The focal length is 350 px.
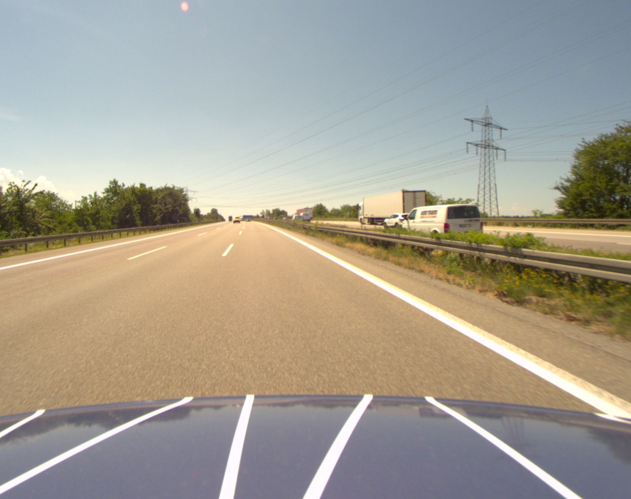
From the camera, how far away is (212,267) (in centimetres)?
1112

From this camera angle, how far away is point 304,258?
43.9 ft

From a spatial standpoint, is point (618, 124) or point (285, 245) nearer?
point (285, 245)

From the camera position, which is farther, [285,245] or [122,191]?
[122,191]

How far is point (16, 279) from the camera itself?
29.7ft

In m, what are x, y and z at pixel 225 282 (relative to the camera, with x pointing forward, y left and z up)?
(8.67, 2.37, -0.83)

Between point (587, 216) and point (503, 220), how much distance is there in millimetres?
21010

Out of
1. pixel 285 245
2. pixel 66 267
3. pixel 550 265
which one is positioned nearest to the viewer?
pixel 550 265

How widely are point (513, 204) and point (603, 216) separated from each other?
21.3 meters

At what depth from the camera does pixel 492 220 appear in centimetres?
1463

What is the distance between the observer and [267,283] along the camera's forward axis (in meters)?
8.50

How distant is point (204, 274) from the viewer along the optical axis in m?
9.73

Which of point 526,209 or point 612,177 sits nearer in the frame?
point 526,209

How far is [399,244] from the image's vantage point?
13313mm

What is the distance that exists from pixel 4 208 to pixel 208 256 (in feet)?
52.8

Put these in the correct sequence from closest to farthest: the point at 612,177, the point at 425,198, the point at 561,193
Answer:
the point at 612,177 < the point at 561,193 < the point at 425,198

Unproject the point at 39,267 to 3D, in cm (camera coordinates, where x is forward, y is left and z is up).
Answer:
(1162, 1051, -73)

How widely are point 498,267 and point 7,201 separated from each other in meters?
26.1

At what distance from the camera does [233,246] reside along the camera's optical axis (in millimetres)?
18906

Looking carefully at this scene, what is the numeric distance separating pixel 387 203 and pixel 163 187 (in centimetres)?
5133

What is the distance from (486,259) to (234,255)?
9288 millimetres

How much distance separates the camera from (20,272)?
10.4 m

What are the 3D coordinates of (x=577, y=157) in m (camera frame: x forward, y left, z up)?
(35.33, -22.45, 8.36)
